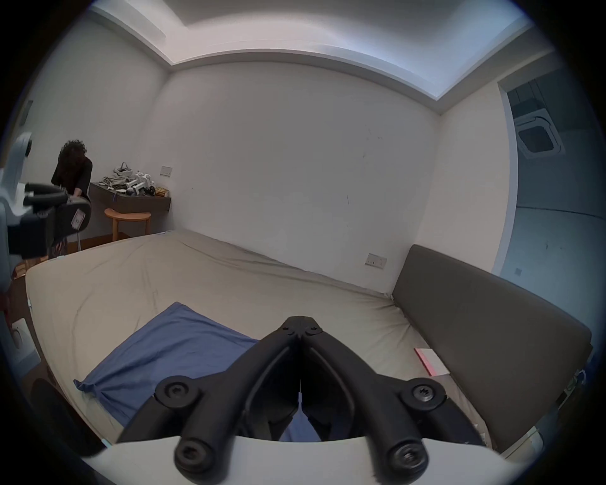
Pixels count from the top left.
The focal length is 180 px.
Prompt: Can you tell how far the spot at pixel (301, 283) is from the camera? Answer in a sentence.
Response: That's 1.19 meters.

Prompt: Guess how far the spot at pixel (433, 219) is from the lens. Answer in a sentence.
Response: It's about 1.17 meters away.

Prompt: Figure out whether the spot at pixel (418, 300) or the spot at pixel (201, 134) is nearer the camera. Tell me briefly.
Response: The spot at pixel (418, 300), by the look of it.

